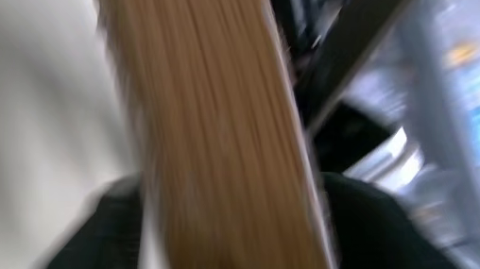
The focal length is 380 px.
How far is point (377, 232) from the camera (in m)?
0.071
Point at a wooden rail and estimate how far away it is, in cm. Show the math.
Pixel: (219, 165)
Opposite edges: (143, 175), (301, 132)
Size in the image = √((301 − 143)² + (175 − 132)²) = 164 px
Real size ≈ 3.0 cm
Depth = focal length × real size / size in the image = 380 × 3.0 / 164 = 7.0 cm
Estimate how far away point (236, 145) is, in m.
0.066
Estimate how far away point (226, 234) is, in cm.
6.5
